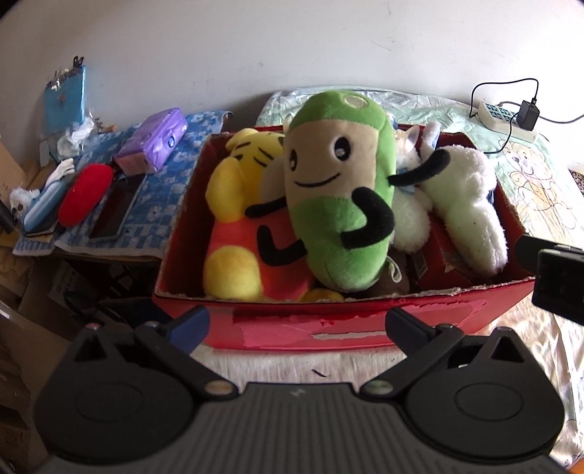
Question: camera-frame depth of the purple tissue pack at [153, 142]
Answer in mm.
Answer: About 434 mm from the camera.

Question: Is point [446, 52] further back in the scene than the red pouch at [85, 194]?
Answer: yep

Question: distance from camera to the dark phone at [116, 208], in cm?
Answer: 40.9 cm.

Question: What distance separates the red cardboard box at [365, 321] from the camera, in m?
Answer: That's 0.168 m.

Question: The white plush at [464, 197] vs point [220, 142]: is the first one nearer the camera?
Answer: yep

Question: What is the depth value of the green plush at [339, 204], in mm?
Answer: About 145 mm.

